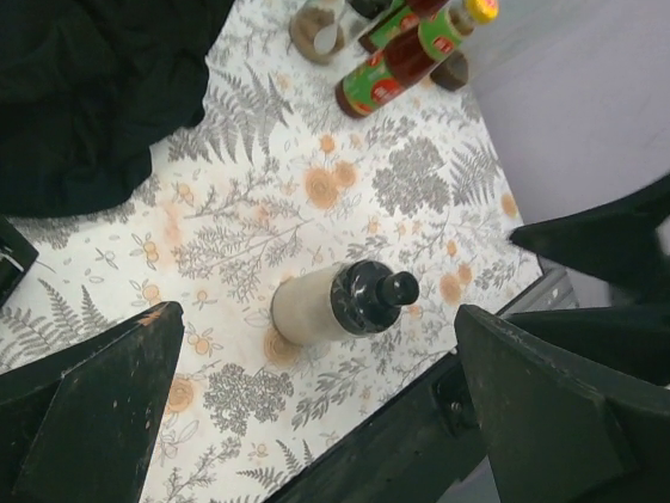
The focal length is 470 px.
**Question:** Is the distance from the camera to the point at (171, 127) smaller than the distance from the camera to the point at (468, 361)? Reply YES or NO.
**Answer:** NO

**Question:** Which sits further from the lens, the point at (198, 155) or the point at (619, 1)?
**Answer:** the point at (619, 1)

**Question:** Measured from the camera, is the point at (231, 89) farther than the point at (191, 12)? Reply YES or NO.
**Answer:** YES

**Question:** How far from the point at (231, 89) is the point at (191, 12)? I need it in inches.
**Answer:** 3.3 inches

